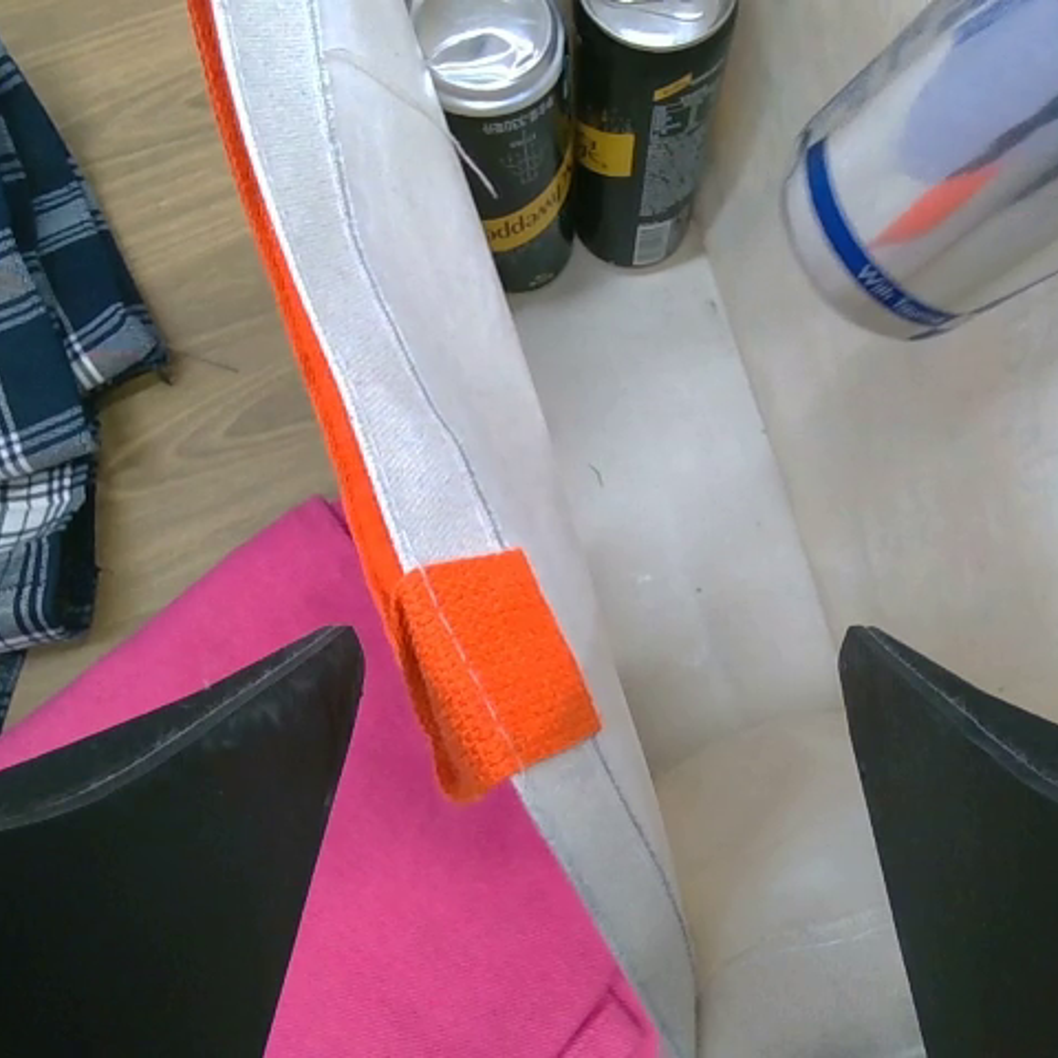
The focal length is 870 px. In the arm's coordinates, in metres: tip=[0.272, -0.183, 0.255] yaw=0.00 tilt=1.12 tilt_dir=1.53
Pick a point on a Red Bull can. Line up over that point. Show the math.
Red Bull can: at (1017, 131)
Going straight down, the gripper lands at: (593, 660)
Error right in the picture ≈ 0.063 m
Error up in the picture ≈ 0.075 m
Picture right, in the arm's axes = (cos(yaw), sin(yaw)) = (cos(0.00), sin(0.00)) = (1.000, 0.000)
Picture up, in the arm's axes = (-sin(yaw), cos(yaw)) = (0.000, 1.000)
Move = error right × picture right + error up × picture up = 0.063 × (1.000, 0.000) + 0.075 × (0.000, 1.000) = (0.063, 0.075) m
New position = tip + move = (0.272, -0.183) + (0.063, 0.075) = (0.335, -0.108) m
Length of the move = √(0.063² + 0.075²) = 0.098 m
Already lined up (within 0.02 m)? 0.098 ≥ 0.02, so no
